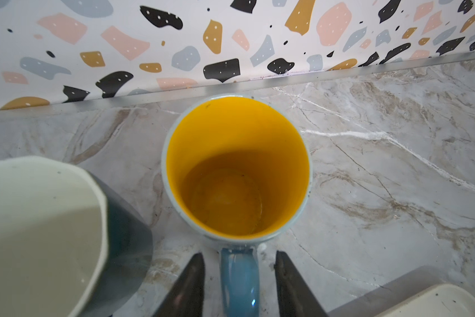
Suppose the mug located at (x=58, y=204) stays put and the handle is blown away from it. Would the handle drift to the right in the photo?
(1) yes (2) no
1

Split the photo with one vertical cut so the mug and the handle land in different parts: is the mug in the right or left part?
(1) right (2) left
2

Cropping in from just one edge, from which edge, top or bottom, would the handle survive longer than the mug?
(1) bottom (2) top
2

